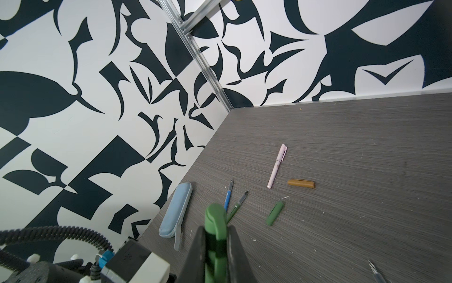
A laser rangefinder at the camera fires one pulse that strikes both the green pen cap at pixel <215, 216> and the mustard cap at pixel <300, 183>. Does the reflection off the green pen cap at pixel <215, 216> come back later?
no
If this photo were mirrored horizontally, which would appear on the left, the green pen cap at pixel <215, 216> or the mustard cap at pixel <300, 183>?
the mustard cap
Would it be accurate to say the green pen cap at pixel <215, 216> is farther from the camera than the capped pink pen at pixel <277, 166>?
no
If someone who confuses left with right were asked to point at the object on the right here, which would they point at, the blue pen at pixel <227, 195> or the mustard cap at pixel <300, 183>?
the blue pen
